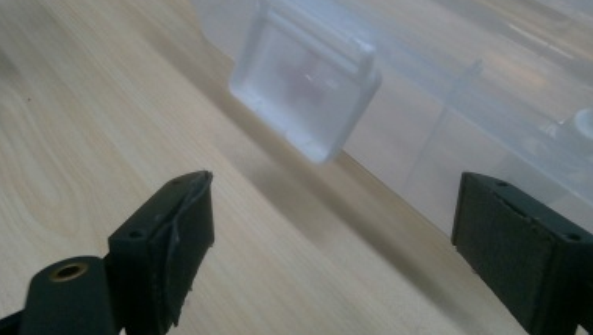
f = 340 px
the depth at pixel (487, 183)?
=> about 8.8 cm
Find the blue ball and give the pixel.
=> not in the image
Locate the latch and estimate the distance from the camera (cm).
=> (307, 90), 15.4 cm
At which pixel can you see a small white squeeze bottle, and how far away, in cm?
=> not in frame
